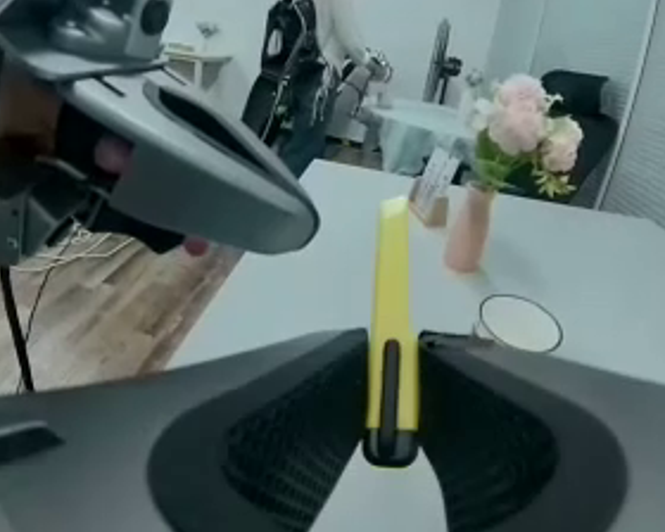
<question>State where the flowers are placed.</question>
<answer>The flowers are in a pink vase on the white table.</answer>
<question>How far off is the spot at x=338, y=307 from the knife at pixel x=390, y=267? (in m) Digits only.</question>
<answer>0.320</answer>
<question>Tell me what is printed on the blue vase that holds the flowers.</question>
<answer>The vase is pink, not blue.</answer>
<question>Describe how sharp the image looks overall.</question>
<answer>The image is rather soft and slightly blurry, with little fine detail.</answer>
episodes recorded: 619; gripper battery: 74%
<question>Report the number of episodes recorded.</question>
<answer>619 episodes have been recorded.</answer>
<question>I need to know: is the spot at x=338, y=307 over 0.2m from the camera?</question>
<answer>Yes</answer>
